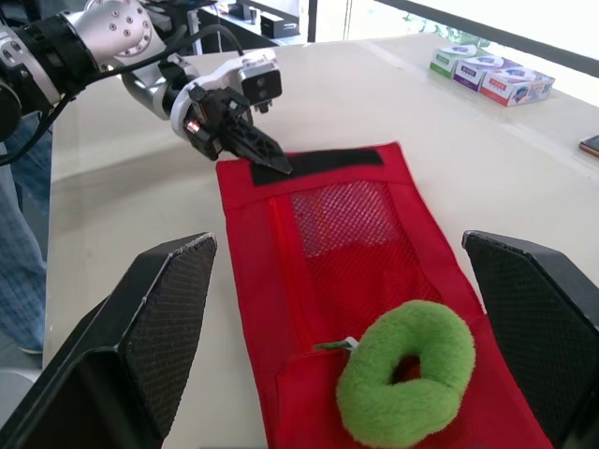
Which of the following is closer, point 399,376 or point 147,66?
point 399,376

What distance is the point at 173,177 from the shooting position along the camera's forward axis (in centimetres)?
39.0

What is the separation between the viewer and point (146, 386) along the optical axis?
0.06 m

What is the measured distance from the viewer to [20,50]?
0.30 meters

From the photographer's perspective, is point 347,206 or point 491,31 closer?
point 347,206

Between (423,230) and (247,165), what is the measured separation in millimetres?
177

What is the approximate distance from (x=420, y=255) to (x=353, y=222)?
0.209 feet

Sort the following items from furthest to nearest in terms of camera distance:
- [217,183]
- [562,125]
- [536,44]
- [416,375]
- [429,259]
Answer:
[536,44] > [562,125] > [217,183] > [429,259] > [416,375]

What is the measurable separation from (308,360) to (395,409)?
5.2cm

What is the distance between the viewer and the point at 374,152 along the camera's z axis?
391mm

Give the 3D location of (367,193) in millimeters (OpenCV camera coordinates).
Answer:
(62, -30, 347)

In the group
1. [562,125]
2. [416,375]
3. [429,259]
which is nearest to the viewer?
[416,375]

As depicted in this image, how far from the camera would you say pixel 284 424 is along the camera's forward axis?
18.2 centimetres

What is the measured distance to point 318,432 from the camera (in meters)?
0.18

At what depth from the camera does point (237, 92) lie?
13.75 inches

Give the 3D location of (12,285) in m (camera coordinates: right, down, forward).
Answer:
(-0.651, 0.138, 0.817)

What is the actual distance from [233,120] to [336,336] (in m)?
0.22

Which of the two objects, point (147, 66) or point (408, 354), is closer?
point (408, 354)

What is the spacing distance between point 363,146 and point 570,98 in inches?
15.44

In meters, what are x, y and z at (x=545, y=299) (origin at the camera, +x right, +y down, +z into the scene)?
(0.046, 0.014, 0.068)

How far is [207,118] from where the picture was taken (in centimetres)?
33.6

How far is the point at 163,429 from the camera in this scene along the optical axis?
66 mm

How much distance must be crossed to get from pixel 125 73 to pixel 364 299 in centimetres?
31.6
